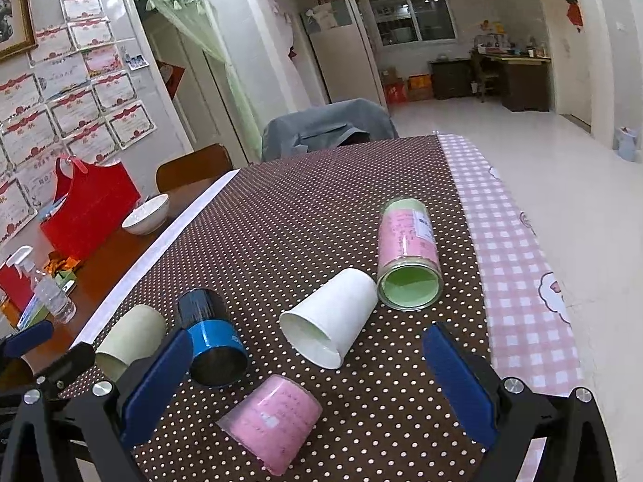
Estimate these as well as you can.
The true width of the white paper cup at (323, 327) is 5.9 cm.
In this image, the depth of the pink cup at (276, 418) is roughly 18.7 cm.
The physical length of the white paper cup at (323, 327) comes to roughly 10.5 cm.
The white paper cup at (323, 327) appears at a camera distance of 23.4 cm.
A string stretched from the white paper cup at (323, 327) to the pink cup at (276, 418) would measure 8.5 cm.
